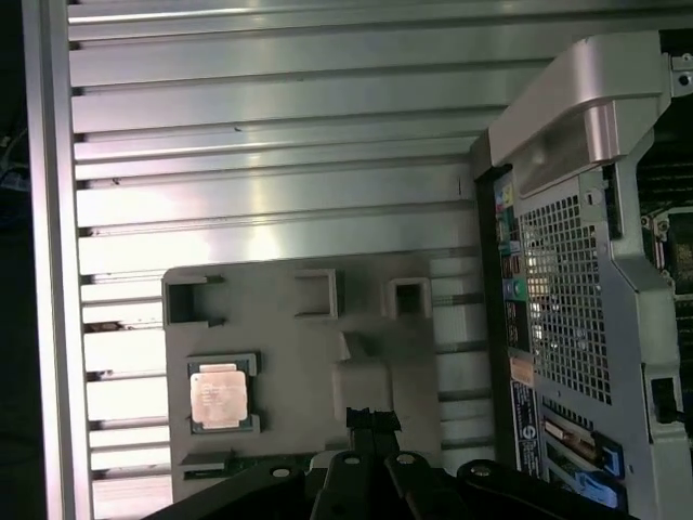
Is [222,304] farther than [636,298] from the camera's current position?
Yes

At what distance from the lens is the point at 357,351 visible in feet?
0.914

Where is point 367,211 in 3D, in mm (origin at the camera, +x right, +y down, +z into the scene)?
(18, -45, 360)

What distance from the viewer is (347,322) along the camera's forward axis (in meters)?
0.349

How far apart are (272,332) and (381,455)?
9.07 inches

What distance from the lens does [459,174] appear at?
1.187 feet

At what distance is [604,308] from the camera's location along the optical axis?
21.2cm

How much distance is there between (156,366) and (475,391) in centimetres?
26.4

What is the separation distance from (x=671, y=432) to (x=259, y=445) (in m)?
0.274

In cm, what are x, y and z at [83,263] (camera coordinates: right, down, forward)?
(-21.7, -0.1, 35.1)

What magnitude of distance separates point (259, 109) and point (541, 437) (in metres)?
0.350

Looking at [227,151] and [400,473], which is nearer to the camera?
[400,473]

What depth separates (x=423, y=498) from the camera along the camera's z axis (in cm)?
9.4

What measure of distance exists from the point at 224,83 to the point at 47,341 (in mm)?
259

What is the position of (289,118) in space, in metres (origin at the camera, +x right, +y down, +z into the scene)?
(-0.048, -0.123, 0.360)

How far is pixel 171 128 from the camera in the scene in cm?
35.7

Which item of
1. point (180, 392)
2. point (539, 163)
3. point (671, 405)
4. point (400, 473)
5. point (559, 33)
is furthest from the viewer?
point (559, 33)

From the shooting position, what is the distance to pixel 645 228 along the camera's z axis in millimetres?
344

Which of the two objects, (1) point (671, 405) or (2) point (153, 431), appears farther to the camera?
(2) point (153, 431)

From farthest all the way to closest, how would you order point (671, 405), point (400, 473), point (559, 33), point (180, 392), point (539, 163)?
point (559, 33), point (180, 392), point (539, 163), point (671, 405), point (400, 473)

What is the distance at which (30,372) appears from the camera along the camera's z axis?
113.2 centimetres

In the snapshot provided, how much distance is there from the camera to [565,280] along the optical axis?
0.250m

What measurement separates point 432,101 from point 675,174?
207mm
